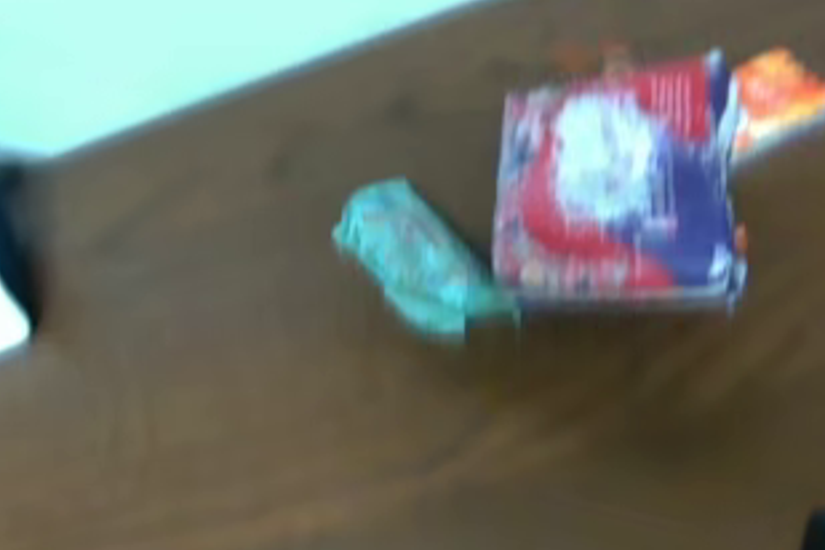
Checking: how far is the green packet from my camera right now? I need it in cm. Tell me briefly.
I'd estimate 50.6 centimetres.
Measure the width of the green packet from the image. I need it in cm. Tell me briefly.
Roughly 5.4 centimetres.
